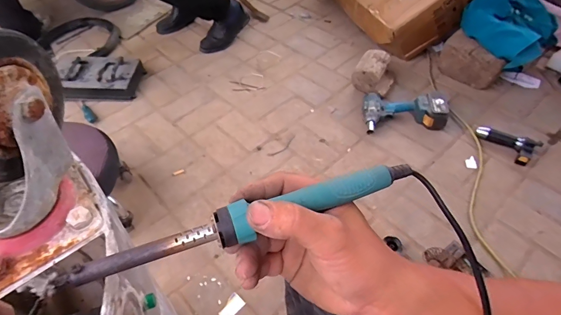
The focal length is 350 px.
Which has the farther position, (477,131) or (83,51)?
(83,51)

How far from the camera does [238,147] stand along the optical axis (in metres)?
1.063

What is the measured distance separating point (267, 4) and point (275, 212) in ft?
5.026

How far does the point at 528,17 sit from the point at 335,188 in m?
1.169

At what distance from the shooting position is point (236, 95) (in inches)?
47.96

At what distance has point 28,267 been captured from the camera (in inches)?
8.89

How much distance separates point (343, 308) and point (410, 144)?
0.887m

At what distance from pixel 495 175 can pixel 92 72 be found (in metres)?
1.331

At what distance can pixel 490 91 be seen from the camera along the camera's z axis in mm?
1146

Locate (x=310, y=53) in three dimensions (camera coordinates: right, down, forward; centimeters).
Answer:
(11.5, -40.0, 134.7)

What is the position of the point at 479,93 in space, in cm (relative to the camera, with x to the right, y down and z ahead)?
(62.8, -20.3, 114.6)

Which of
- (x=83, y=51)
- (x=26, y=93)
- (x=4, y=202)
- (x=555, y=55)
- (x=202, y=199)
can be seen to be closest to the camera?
(x=26, y=93)

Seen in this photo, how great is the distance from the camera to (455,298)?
259mm

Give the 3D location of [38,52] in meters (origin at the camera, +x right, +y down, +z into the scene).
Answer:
(-0.167, -0.072, 0.229)

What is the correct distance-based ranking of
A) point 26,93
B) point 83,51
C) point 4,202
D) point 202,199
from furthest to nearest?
point 83,51 > point 202,199 > point 4,202 > point 26,93

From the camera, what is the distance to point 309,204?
0.235 metres

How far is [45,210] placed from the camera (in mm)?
233

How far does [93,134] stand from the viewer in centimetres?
81.4

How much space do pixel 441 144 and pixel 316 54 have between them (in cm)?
56.2

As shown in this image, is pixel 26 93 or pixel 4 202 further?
pixel 4 202

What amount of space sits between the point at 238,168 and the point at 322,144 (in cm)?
26.6

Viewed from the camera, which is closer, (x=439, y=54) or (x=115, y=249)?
(x=115, y=249)

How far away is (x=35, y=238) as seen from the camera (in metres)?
0.233
